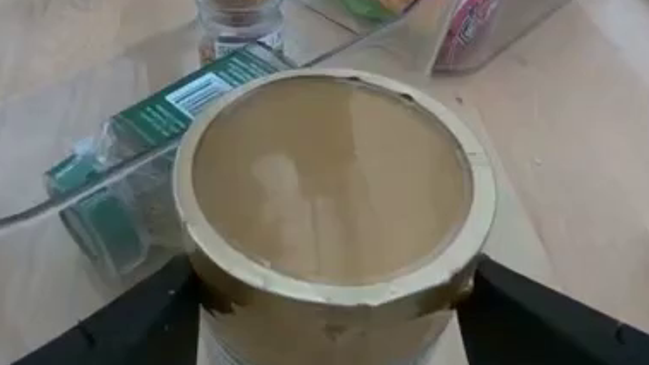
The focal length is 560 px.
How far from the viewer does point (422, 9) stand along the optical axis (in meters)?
0.290

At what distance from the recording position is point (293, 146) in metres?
0.117

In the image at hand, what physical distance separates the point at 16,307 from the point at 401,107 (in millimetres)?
169

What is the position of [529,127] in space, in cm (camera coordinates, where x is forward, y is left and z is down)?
(28.8, -10.2, -2.7)

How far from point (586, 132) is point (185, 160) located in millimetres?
245

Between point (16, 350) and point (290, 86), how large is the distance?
5.86 inches

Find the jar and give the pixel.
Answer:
(326, 275)

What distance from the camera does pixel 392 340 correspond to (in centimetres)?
9.1

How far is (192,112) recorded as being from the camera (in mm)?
206

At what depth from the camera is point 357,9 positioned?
32.2cm

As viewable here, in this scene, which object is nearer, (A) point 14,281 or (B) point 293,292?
(B) point 293,292

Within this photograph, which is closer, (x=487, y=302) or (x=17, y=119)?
(x=487, y=302)

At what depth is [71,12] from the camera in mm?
331

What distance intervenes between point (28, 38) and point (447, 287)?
0.313 meters

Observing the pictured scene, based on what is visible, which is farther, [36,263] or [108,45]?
[108,45]

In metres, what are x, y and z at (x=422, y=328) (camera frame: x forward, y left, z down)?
(0.092, -0.016, 0.024)

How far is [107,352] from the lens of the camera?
0.065 m

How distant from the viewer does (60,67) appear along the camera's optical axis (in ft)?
0.967
